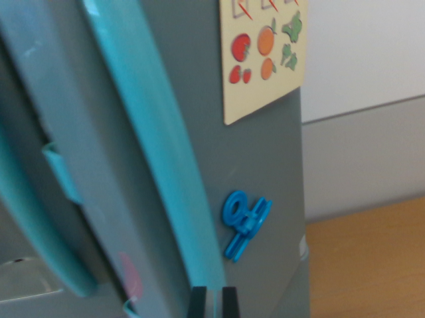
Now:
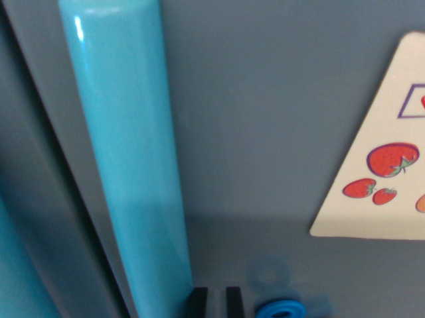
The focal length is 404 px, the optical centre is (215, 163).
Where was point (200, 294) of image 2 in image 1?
on the gripper
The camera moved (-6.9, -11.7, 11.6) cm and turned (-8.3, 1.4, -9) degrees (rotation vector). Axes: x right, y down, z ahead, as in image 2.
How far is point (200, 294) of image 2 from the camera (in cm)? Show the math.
Match in image 1: it moves with the camera, so can't triangulate
Depth ≈ 13.9 cm
